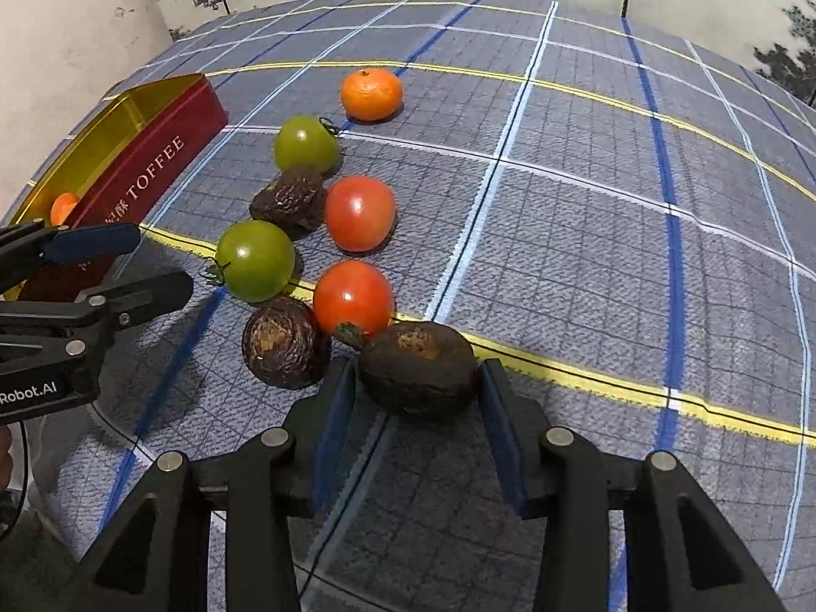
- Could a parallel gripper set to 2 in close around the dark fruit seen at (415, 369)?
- Yes
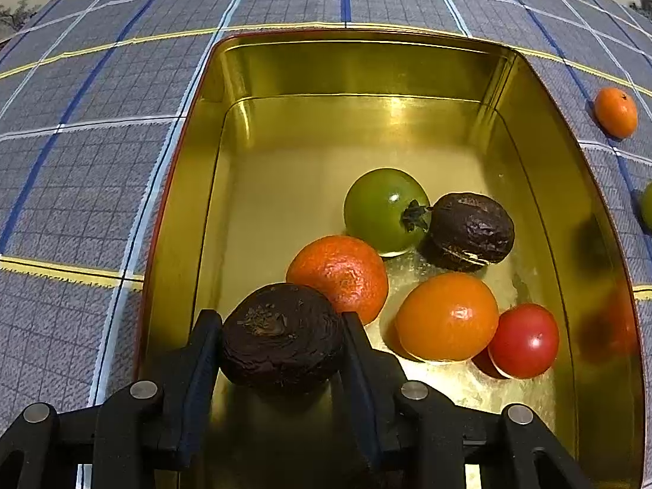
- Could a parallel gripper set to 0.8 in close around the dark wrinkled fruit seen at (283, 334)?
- No
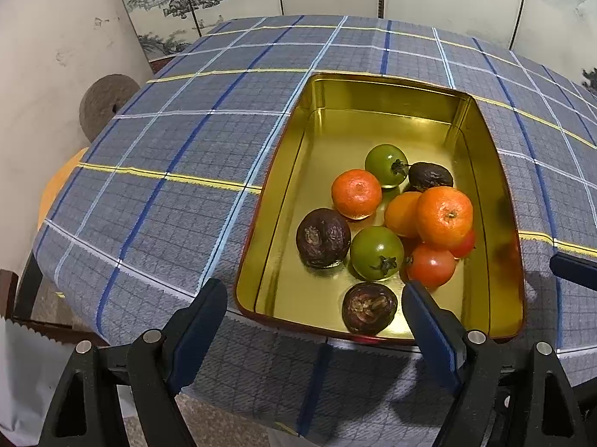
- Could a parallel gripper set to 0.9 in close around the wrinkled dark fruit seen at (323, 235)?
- No
